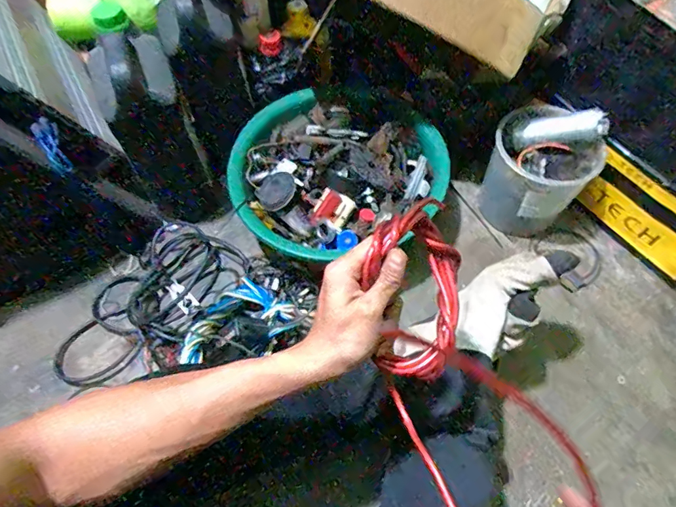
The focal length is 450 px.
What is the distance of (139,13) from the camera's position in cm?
77.1

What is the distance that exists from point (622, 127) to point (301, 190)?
50.8cm

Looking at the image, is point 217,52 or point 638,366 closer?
point 638,366

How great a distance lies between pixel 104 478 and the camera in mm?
334

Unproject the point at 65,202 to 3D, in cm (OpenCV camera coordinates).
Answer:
(-45.3, -8.4, 75.3)

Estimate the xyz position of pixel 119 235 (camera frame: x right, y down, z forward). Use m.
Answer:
(-0.417, -0.034, 0.864)

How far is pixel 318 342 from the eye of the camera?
364 millimetres

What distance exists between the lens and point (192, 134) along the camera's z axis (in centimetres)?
79.4

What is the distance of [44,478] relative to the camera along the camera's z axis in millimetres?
319

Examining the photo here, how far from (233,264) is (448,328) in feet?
1.624

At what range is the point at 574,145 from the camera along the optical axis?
2.370 feet

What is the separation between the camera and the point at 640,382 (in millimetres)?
646

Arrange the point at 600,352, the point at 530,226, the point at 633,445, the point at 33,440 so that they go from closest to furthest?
the point at 33,440 → the point at 633,445 → the point at 600,352 → the point at 530,226

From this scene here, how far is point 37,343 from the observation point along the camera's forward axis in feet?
2.458

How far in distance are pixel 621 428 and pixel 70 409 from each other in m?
0.681

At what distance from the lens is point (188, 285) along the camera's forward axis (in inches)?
30.91

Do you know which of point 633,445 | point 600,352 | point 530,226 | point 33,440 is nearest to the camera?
point 33,440

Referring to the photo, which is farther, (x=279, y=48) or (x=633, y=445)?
(x=279, y=48)

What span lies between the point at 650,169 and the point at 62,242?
0.994m

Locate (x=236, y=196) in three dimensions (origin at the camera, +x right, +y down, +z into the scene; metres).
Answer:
(-0.174, -0.097, 0.773)

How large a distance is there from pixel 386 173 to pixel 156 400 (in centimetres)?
51.1

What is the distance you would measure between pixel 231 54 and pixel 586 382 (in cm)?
77.0

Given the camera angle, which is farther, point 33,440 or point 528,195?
point 528,195
